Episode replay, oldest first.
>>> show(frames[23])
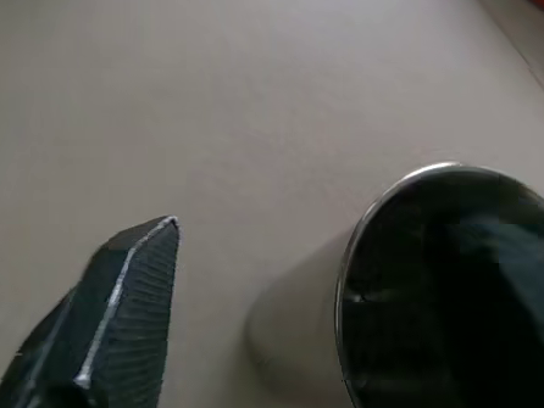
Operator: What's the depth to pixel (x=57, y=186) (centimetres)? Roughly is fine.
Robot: 14
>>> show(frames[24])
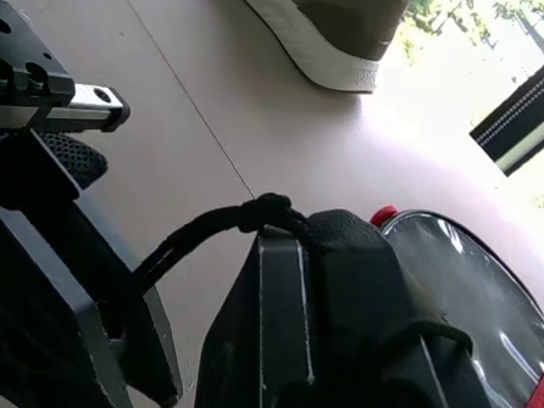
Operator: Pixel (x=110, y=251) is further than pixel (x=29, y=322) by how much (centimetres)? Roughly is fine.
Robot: 3
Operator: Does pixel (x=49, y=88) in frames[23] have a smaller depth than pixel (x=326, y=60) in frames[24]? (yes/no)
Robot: yes
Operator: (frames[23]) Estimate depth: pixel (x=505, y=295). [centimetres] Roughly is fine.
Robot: 7
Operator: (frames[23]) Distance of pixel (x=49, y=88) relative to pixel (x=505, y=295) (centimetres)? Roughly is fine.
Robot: 14
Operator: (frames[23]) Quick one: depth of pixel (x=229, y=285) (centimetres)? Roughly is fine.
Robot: 15
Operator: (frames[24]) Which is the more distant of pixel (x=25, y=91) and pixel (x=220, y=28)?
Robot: pixel (x=220, y=28)
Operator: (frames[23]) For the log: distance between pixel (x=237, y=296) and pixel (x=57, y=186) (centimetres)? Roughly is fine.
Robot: 6
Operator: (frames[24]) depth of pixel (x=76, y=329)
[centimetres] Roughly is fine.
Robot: 9
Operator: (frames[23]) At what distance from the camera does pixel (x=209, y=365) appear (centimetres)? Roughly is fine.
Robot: 13
